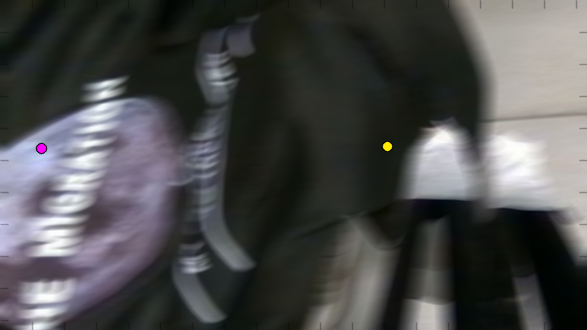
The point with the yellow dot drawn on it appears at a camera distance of 26 cm.
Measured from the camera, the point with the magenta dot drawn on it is 40 cm away.
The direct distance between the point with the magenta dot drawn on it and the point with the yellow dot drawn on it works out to 22 cm.
